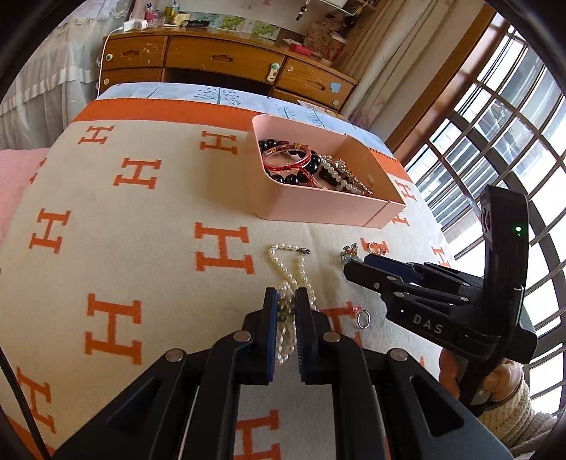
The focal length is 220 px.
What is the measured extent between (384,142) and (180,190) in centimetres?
94.2

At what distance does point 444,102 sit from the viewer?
1.791 ft

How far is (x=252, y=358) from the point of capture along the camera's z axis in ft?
0.216

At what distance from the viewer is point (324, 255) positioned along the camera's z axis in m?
0.206

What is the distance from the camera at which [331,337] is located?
7.1 centimetres

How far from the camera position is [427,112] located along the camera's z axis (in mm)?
604

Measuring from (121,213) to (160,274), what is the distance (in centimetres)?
6.9

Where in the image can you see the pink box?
[318, 209]

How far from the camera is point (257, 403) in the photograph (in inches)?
4.57

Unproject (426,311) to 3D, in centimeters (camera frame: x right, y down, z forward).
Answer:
(8.5, 4.2, 10.2)

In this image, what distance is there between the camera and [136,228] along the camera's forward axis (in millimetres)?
149

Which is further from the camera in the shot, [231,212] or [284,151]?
[284,151]

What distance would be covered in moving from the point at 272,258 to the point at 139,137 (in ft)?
0.712

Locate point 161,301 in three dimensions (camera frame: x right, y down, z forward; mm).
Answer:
(-84, 42, 131)

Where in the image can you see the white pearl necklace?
(283, 268)

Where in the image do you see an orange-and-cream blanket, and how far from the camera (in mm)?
(141, 247), 144 mm

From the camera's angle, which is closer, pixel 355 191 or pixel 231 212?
pixel 231 212

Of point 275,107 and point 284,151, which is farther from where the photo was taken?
point 275,107

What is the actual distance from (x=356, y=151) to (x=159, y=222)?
27.8 centimetres

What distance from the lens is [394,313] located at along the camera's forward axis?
0.119 meters

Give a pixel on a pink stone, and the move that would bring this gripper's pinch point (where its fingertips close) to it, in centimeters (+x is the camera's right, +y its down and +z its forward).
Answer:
(362, 318), offset (7.4, 3.7, 5.1)
